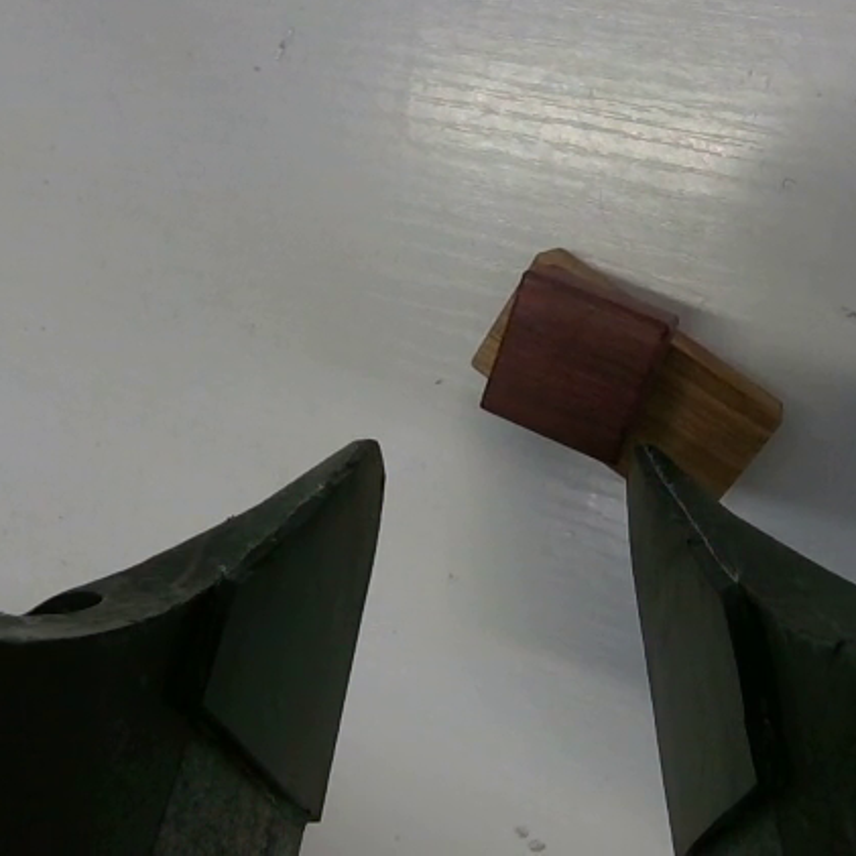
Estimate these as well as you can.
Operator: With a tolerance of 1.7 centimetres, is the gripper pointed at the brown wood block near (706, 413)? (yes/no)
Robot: no
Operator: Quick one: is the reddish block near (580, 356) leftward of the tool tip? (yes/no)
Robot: no
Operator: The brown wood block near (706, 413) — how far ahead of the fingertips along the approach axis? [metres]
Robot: 0.014
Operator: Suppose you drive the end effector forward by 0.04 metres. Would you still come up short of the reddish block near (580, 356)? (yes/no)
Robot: no
